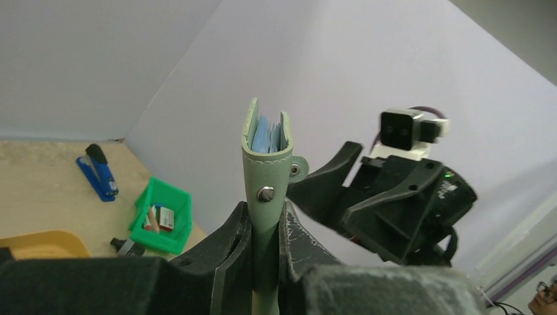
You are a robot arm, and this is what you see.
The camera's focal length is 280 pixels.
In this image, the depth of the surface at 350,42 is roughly 75.7 centimeters.
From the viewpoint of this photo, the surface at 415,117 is 29.4 centimeters away.
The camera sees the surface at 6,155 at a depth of 58.0 centimeters.
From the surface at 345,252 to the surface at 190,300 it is 76.9 centimeters.
